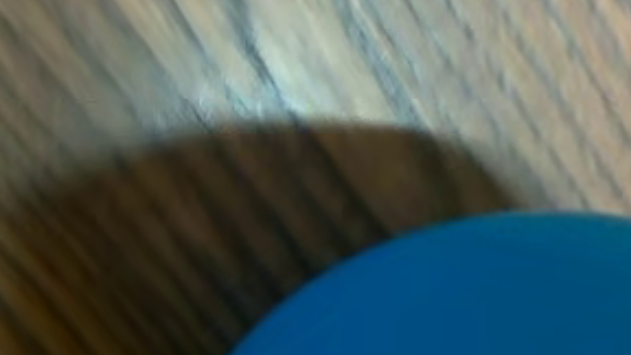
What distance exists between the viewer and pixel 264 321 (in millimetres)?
86

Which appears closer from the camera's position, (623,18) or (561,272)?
(561,272)

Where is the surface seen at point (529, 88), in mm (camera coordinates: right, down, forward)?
(30, -13, 110)

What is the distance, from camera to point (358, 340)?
0.249 feet

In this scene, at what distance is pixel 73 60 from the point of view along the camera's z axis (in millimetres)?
84

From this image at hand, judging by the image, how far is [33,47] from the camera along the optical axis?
0.267 feet

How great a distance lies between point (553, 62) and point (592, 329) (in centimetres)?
5.0

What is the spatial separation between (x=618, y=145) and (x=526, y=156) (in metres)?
0.017

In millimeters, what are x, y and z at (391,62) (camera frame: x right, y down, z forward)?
(10, -15, 100)

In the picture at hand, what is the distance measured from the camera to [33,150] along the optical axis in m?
0.084

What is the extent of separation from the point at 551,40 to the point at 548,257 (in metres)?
0.041

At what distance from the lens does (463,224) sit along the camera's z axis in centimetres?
9.0

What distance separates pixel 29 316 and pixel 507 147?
7.2 cm

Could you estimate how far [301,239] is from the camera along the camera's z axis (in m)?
0.100

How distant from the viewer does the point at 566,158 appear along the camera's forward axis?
4.53 inches

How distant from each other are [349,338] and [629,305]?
2.7 cm

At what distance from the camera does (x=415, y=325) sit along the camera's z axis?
0.075 meters

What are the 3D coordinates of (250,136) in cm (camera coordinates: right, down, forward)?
(-0.9, -0.5, 9.4)

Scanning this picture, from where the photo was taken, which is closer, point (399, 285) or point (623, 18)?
point (399, 285)
